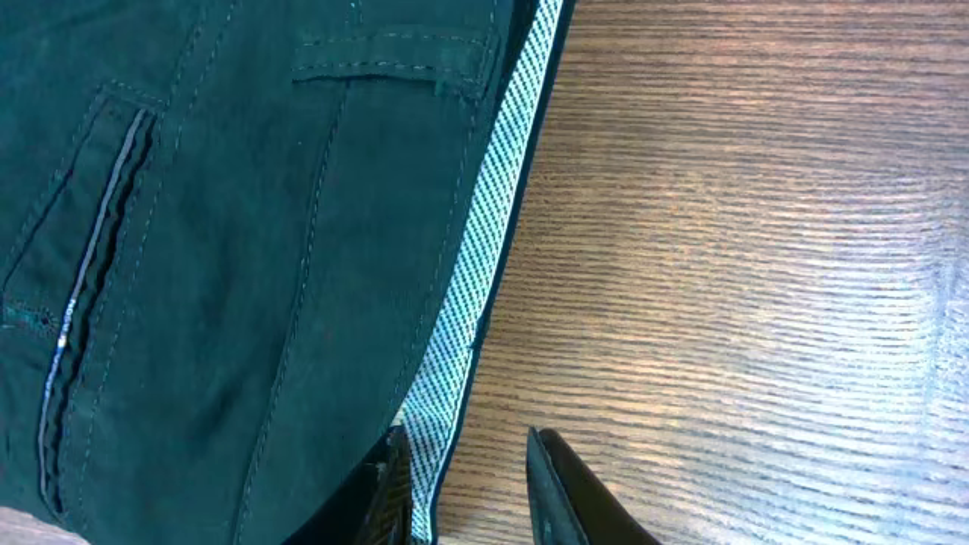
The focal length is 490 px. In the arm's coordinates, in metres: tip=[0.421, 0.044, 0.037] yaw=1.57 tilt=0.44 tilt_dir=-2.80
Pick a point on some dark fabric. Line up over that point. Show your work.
Dark fabric: pixel (267, 274)
Where the gripper would land: (505, 388)
Offset right in the image ~ -0.049 m
Offset up in the image ~ 0.033 m
Image right, in the arm's axes = (cos(yaw), sin(yaw)) = (cos(1.57), sin(1.57)) = (0.001, 1.000)
Image up, in the arm's axes = (-sin(yaw), cos(yaw)) = (-1.000, 0.001)
Move = offset right * image right + offset up * image up = -0.049 * (0.001, 1.000) + 0.033 * (-1.000, 0.001) = (-0.033, -0.049) m
Target = tip + move = (0.421, 0.044) + (-0.033, -0.049) = (0.388, -0.005) m
Length of the move = sqrt((-0.033)**2 + (-0.049)**2) = 0.059 m
Lined up before the move (within 0.02 m)? 0.059 >= 0.02, so no
